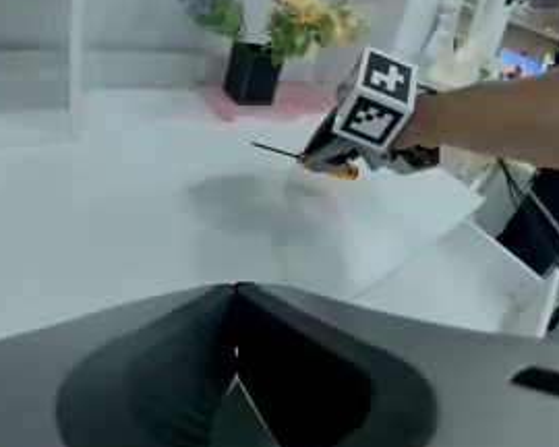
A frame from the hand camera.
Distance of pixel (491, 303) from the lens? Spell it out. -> Six hundred seven millimetres
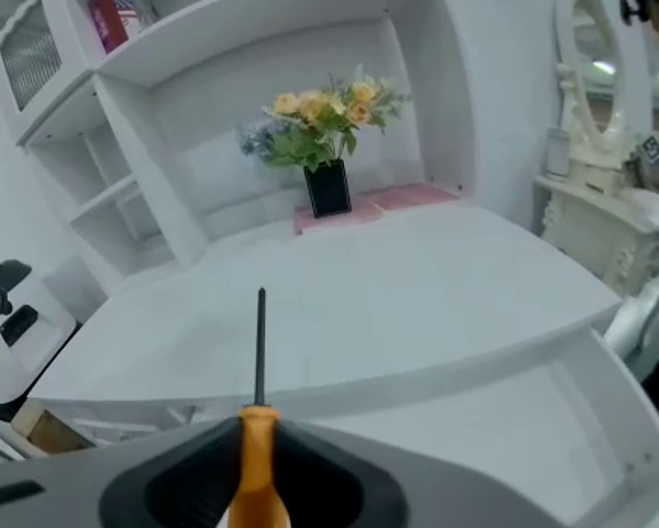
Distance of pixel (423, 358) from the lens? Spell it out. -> Two hundred three millimetres
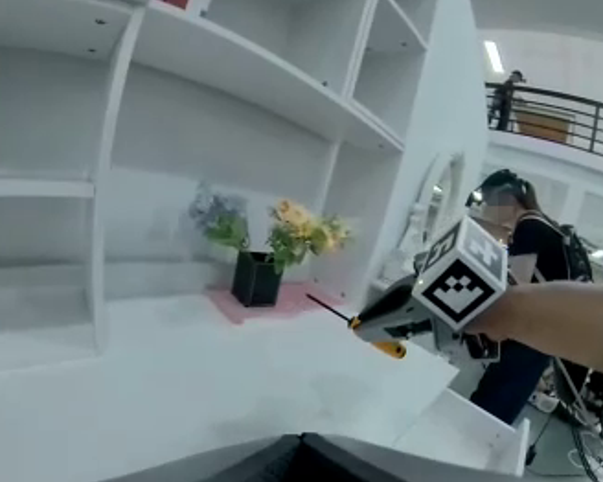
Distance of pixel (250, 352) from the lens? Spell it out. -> Four hundred ninety-four millimetres
